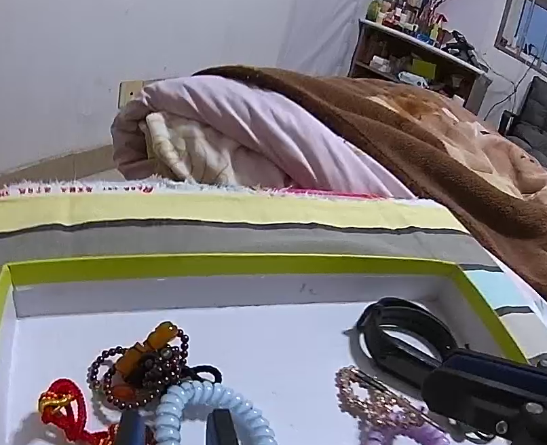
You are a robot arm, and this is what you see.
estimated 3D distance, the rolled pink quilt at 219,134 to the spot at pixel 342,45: 182.8 centimeters.
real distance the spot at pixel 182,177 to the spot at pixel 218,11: 109.2 centimeters.
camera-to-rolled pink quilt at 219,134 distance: 56.1 centimeters.
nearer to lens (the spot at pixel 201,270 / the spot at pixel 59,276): The spot at pixel 59,276.
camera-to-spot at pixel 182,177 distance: 55.0 centimeters.
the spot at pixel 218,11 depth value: 137.5 centimeters.
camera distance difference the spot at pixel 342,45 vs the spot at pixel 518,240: 150.9 centimeters.
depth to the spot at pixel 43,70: 98.0 centimeters.
